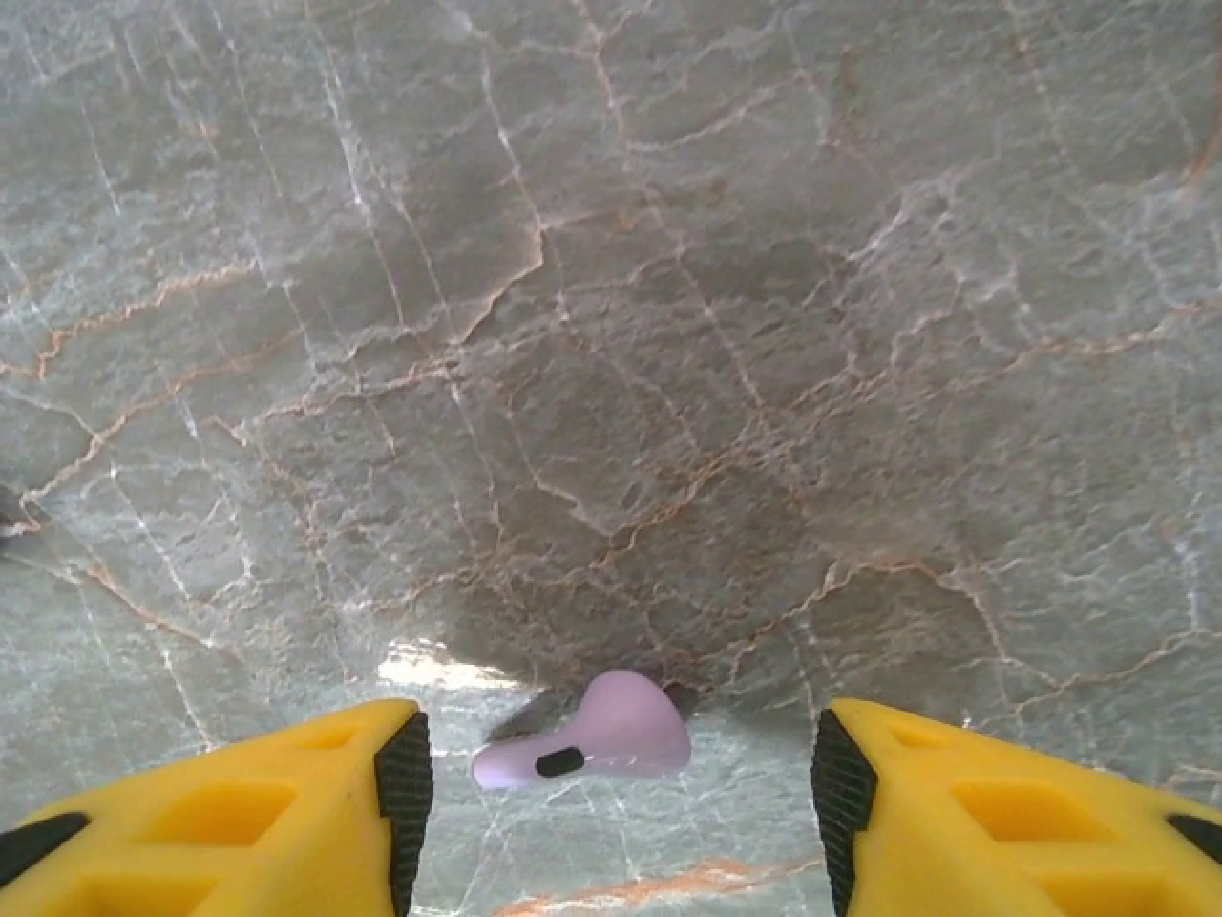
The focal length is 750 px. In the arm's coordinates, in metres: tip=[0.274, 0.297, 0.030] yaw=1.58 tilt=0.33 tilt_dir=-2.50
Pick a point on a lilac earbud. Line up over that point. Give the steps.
Lilac earbud: pixel (625, 730)
Where the gripper would land: (626, 720)
Error right in the image ≈ -0.001 m
Error up in the image ≈ -0.001 m
Image right, in the arm's axes = (cos(yaw), sin(yaw)) = (cos(1.58), sin(1.58)) = (-0.009, 1.000)
Image up, in the arm's axes = (-sin(yaw), cos(yaw)) = (-1.000, -0.009)
Move = error right · image right + error up · image up = -0.001 · (-0.009, 1.000) + (-0.001) · (-1.000, -0.009) = (0.001, -0.001) m
New position = tip + move = (0.274, 0.297) + (0.001, -0.001) = (0.275, 0.296) m
Length of the move = √(0.001² + (-0.001)²) = 0.001 m
Lined up before the move (within 0.02 m)? 0.001 < 0.02, so yes
